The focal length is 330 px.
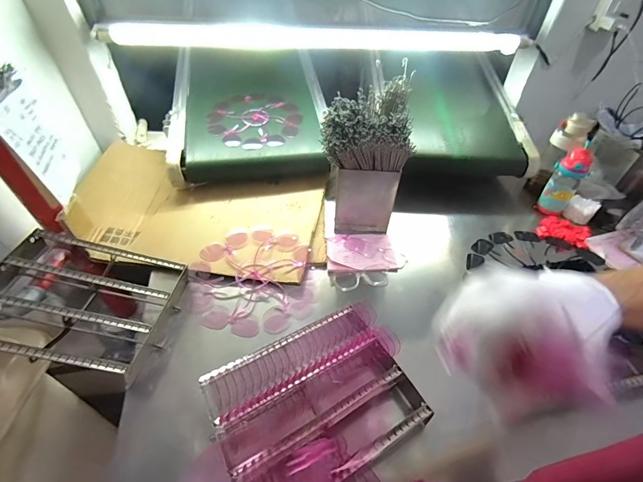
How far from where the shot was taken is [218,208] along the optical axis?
2.953ft

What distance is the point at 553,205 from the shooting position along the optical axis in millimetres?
940

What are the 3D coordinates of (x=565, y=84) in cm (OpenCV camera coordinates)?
(80.9, -51.7, 104.2)

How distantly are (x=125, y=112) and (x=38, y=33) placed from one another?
250 millimetres

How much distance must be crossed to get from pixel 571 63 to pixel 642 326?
103.9cm

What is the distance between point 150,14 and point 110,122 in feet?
3.276

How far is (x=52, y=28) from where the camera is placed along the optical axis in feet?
2.729

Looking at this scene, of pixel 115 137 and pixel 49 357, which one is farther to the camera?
pixel 115 137

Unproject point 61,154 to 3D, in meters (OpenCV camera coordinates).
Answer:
(-0.506, -0.170, 0.673)

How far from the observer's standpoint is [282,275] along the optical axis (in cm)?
76.6

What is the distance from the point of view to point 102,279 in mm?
657

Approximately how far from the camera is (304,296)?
74.0cm

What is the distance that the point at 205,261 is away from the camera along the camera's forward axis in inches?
30.74

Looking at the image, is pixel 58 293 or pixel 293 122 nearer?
pixel 58 293

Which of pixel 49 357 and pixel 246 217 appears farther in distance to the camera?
pixel 246 217

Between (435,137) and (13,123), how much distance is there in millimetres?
944

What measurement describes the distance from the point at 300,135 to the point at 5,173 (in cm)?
67.3

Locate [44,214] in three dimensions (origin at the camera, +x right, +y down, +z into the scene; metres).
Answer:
(-0.563, -0.053, 0.704)

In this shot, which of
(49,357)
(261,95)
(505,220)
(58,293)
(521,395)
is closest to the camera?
(521,395)

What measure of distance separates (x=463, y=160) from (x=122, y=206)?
3.147 feet

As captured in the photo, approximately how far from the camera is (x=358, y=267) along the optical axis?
0.799m

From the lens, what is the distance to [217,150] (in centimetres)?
95.7

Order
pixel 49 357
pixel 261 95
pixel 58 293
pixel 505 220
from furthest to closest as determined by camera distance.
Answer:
1. pixel 261 95
2. pixel 505 220
3. pixel 58 293
4. pixel 49 357
